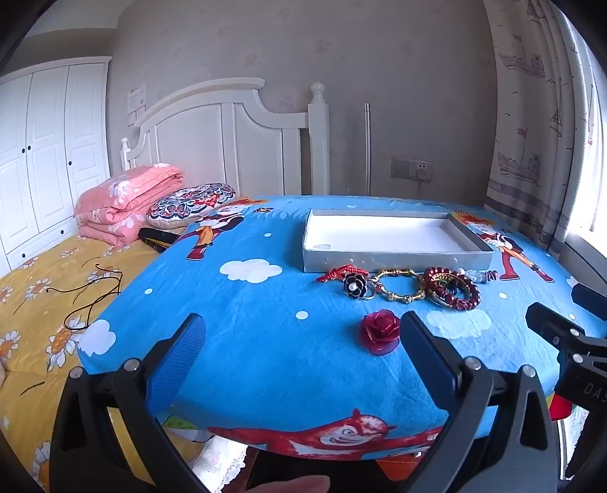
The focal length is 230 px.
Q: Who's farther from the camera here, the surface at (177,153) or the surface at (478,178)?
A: The surface at (177,153)
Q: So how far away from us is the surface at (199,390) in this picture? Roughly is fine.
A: 15 cm
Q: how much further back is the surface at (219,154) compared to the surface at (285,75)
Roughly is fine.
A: 22 cm
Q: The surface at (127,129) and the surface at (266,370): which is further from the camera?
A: The surface at (127,129)
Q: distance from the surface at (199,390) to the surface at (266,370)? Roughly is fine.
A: 6 cm
